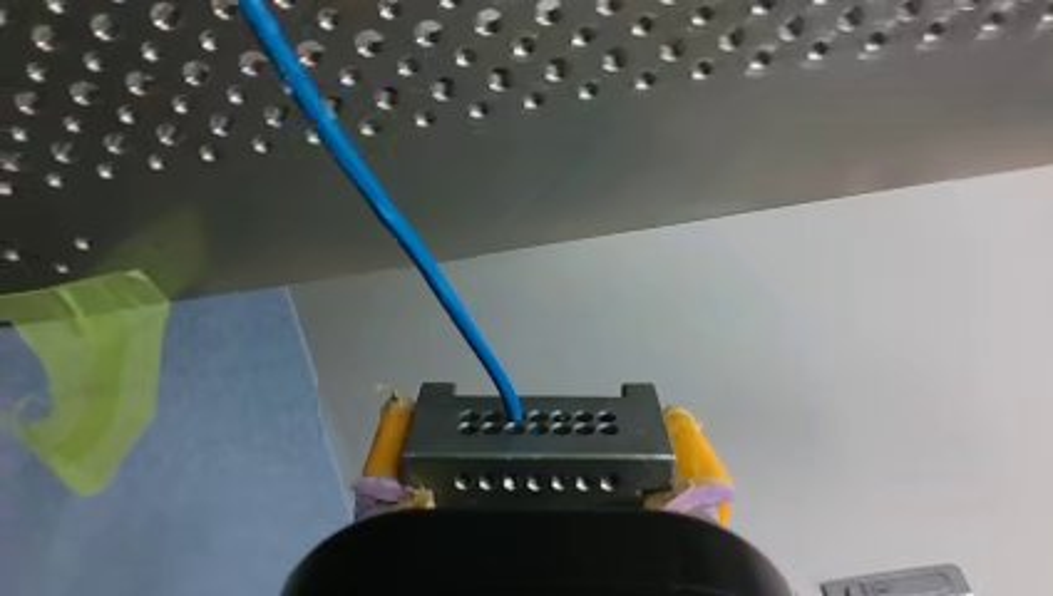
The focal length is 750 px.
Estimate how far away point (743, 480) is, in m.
0.67
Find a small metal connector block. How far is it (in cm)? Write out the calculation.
Pixel: (582, 458)
Edges: (408, 445), (671, 448)
Span in pixels = sqrt((671 - 408)^2 + (448 - 445)^2) = 263 px
Actual span ≈ 4.0 cm
Depth = focal length * actual span / span in pixels = 750 * 4.0 / 263 = 11.4 cm
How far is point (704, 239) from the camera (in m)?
0.56
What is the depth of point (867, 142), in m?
0.29
